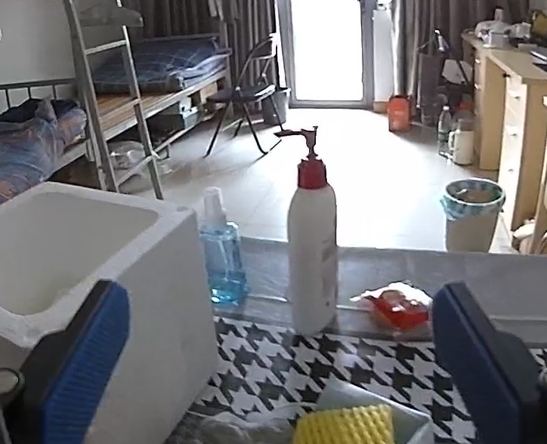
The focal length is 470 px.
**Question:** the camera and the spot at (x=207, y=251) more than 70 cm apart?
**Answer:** no

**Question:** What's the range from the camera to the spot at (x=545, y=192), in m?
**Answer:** 1.258 m

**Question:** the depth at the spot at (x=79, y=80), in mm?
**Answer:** 1830 mm

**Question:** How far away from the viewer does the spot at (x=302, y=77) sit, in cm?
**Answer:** 397.9 cm

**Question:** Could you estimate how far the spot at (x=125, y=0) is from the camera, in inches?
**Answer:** 143.1 in

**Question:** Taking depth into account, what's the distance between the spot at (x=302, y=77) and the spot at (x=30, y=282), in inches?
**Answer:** 152.2 in

